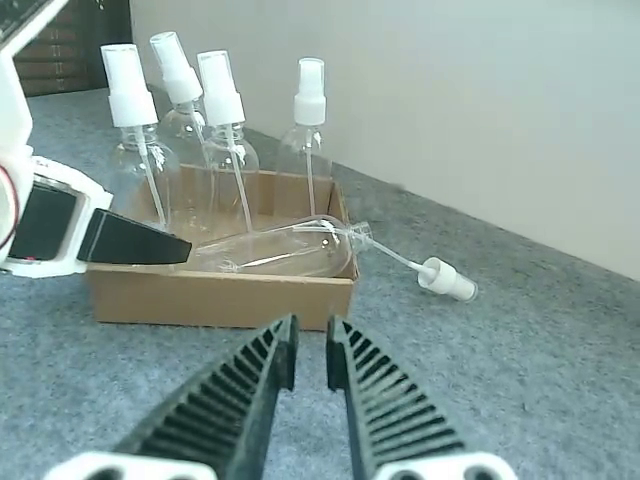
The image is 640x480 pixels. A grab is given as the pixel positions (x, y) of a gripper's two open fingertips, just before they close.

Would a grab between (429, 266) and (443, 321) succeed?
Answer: Yes

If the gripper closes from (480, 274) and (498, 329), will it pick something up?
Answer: No

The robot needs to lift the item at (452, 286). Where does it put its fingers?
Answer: [[392, 269], [484, 316]]

